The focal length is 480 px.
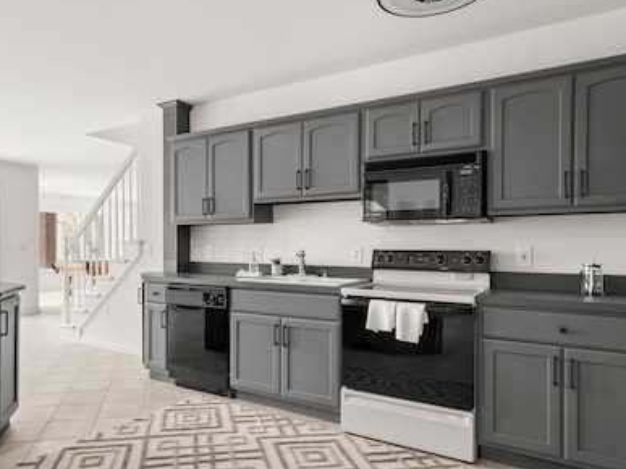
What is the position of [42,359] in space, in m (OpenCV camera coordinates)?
(-2.76, 1.28, 4.59)

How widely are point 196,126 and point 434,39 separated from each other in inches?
90.5

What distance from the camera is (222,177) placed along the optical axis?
404cm

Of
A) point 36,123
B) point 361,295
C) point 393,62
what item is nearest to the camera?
point 361,295

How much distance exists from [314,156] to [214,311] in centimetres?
140

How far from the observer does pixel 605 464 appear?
8.15ft

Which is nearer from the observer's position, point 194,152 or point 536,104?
point 536,104

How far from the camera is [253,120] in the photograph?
430 centimetres

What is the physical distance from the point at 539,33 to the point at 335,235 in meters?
1.87

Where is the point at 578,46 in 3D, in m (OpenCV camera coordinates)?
(1.58, -1.14, 3.20)

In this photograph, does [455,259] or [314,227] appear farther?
[314,227]

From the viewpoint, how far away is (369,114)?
341 centimetres

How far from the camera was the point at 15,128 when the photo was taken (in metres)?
5.34

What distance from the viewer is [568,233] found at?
3.12 m

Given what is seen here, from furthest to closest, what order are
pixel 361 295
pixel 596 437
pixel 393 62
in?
pixel 393 62
pixel 361 295
pixel 596 437

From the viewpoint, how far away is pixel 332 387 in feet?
10.4

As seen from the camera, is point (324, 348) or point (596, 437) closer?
point (596, 437)

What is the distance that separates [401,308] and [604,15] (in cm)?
212

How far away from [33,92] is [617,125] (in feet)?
14.4

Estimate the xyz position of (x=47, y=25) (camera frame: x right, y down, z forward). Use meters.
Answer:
(-1.69, -1.33, 2.91)

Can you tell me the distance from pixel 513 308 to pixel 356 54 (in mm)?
2046

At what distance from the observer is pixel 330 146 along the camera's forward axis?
3562 millimetres

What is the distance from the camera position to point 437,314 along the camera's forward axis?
2.80 m
